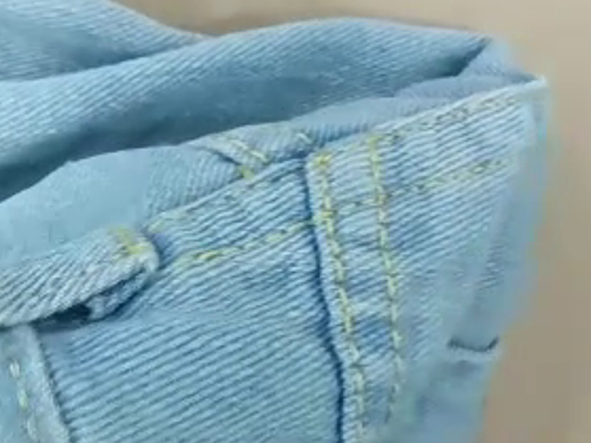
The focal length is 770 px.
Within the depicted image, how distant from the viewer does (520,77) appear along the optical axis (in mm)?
132

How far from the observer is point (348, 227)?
0.107m

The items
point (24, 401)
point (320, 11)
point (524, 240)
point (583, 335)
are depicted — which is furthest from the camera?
point (583, 335)

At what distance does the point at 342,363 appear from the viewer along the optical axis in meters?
0.107

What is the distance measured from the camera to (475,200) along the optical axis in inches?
4.49

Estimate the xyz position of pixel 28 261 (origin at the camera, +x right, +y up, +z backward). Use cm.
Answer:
(-3.7, -0.5, -10.3)

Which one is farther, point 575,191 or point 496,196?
point 575,191

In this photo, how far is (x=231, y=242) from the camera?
4.11 inches

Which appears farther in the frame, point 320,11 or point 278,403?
point 320,11

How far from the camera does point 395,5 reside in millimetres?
158

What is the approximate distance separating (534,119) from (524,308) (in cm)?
7.0

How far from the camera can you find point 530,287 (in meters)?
0.177

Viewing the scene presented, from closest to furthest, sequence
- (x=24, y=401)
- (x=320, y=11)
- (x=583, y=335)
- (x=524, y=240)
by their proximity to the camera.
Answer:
(x=24, y=401) → (x=524, y=240) → (x=320, y=11) → (x=583, y=335)

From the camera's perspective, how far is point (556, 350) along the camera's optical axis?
0.596 ft

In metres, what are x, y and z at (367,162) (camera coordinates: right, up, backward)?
(0.010, 0.008, -0.108)

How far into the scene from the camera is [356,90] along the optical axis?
135 millimetres

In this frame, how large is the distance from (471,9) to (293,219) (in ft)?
0.264

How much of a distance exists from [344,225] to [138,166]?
0.102 feet

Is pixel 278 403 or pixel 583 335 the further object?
pixel 583 335

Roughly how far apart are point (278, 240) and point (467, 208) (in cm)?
2.9

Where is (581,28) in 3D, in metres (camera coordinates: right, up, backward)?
(0.064, 0.044, -0.163)

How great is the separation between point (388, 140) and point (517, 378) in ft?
0.321

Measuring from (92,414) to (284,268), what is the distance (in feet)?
0.109
